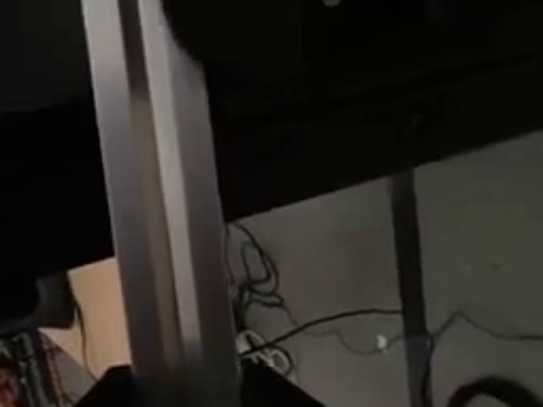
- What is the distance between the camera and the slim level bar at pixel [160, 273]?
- 3.9 inches.
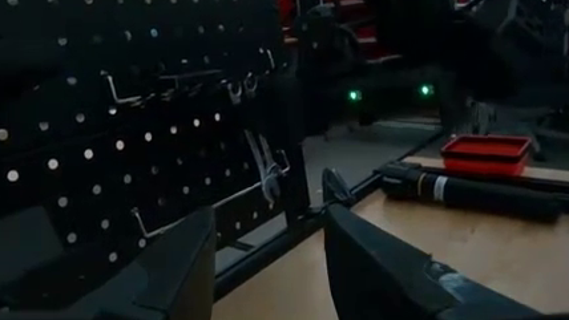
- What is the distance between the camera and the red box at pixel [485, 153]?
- 28.6 inches.
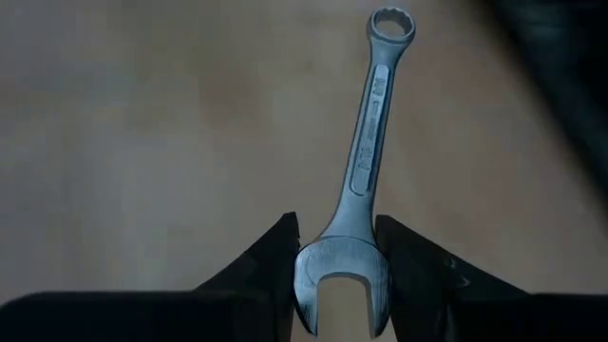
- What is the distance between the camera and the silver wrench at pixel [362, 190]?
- 4.0 inches.
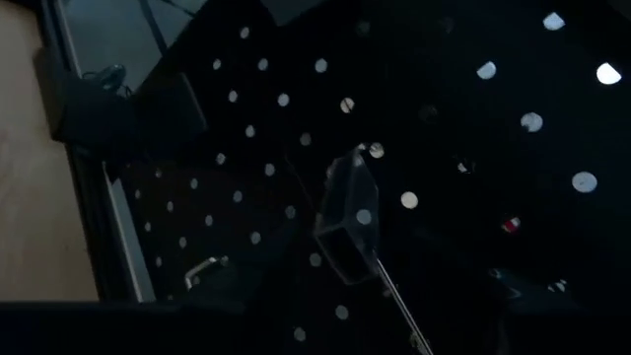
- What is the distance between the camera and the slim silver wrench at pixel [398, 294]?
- 6.4 inches.
